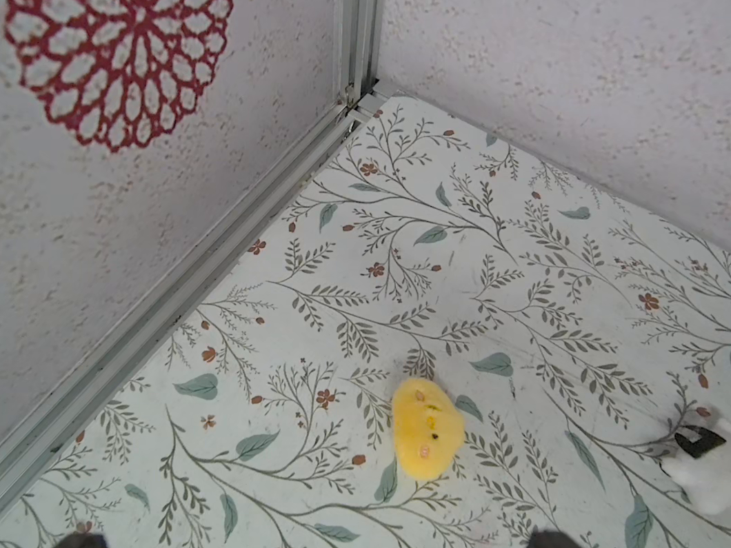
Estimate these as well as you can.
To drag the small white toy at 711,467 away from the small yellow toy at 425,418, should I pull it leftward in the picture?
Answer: No
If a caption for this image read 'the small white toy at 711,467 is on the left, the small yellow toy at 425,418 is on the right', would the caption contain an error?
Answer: Yes
